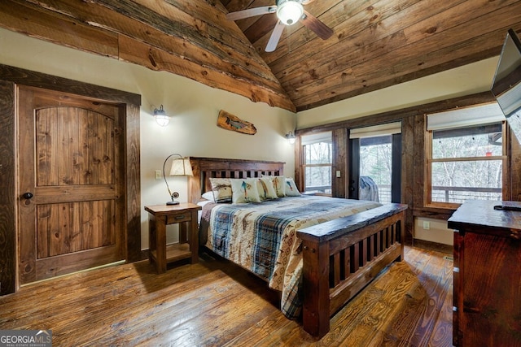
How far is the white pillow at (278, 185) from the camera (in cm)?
343.4
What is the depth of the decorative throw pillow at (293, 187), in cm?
358.3
